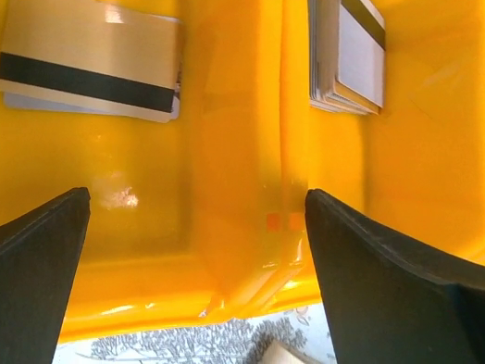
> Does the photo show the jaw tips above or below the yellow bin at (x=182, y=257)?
above
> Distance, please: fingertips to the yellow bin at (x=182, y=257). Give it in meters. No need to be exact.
0.06 m
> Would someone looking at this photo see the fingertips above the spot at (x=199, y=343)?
yes
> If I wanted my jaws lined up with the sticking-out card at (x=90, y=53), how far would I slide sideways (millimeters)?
left by 49 mm
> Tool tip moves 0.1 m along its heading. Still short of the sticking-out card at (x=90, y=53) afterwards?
no
